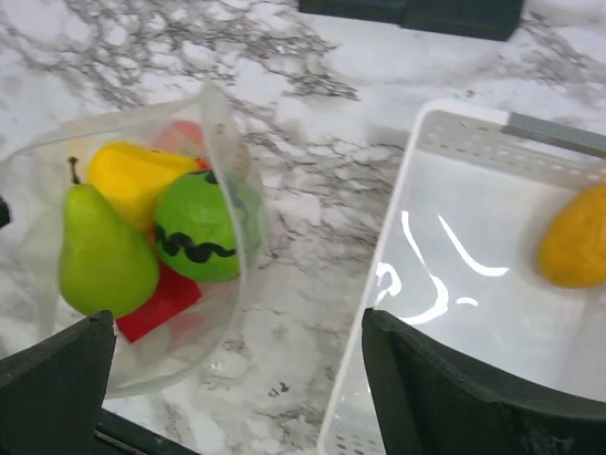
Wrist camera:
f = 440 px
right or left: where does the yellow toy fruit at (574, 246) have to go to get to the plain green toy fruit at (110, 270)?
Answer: left
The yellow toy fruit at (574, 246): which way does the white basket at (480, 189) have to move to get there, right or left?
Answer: right
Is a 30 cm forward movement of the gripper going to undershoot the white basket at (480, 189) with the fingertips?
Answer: no
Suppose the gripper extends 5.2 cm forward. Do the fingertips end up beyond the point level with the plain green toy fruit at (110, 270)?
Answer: no
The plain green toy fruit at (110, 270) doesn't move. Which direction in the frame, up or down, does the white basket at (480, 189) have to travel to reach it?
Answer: down
